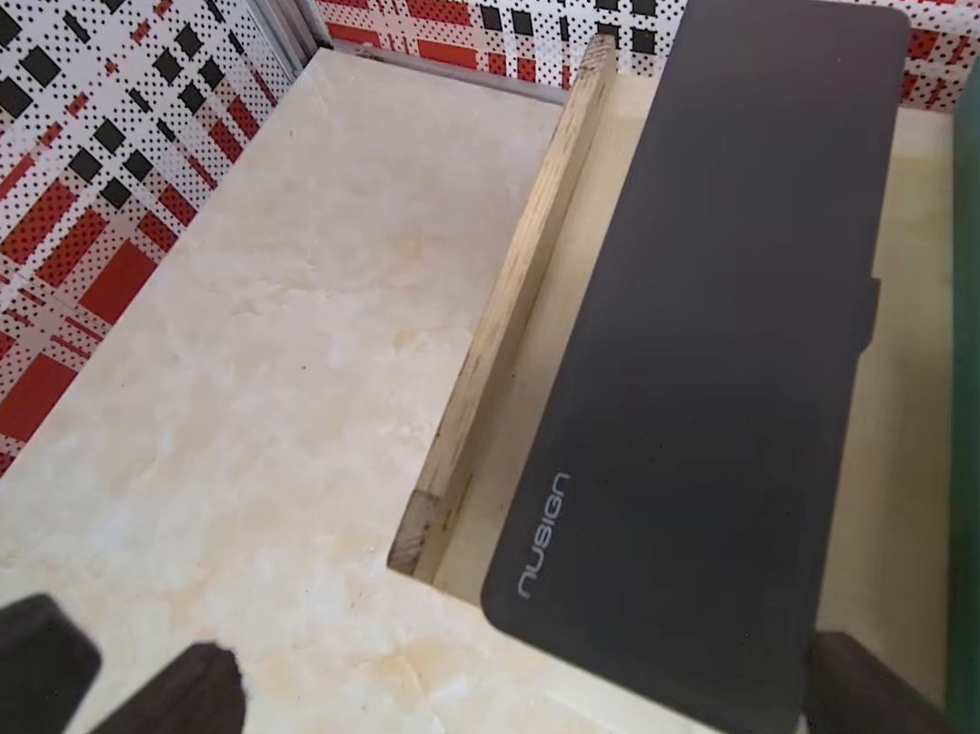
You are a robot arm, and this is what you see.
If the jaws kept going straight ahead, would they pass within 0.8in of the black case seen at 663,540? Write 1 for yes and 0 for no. 0
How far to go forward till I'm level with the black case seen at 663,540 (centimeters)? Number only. 4.1
